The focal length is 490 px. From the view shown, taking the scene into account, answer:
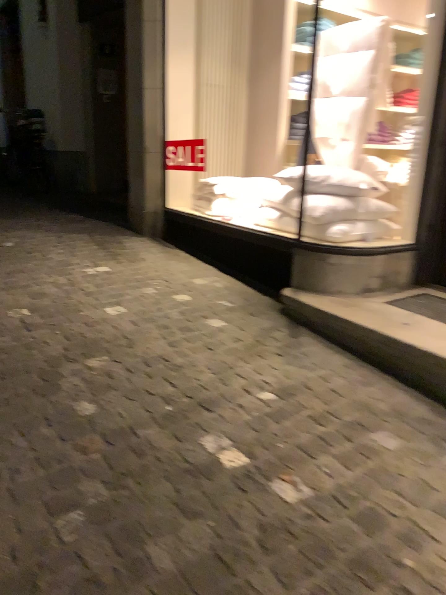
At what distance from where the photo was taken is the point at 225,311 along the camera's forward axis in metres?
3.00

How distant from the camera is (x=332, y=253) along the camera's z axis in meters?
2.95

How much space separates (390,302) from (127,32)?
339cm

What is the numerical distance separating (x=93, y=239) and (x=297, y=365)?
262 centimetres

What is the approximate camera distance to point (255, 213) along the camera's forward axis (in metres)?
3.70

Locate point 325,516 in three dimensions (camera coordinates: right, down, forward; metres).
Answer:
(0.32, 0.69, 1.50)

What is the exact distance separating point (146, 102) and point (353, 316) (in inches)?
114

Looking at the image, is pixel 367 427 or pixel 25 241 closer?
pixel 367 427

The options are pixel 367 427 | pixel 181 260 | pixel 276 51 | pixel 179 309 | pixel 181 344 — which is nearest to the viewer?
pixel 367 427

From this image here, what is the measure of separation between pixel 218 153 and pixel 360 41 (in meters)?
1.69

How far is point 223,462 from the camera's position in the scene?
1.69m

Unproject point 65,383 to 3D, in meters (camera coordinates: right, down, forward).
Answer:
(-0.68, 0.40, 2.12)

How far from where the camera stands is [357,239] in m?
3.08

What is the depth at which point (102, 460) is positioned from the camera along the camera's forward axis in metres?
1.67

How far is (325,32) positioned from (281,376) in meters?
2.82

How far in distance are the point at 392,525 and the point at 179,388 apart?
1.01 metres

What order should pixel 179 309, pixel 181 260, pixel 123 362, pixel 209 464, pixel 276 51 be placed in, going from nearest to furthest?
pixel 209 464 → pixel 123 362 → pixel 179 309 → pixel 181 260 → pixel 276 51

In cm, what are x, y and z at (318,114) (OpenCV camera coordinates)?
(76, -141, 388)

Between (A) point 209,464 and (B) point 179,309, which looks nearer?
(A) point 209,464

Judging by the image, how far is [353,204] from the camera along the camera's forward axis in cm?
306

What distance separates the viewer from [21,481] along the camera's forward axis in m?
1.56

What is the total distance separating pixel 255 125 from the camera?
15.8 ft

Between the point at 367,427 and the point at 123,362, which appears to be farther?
the point at 123,362
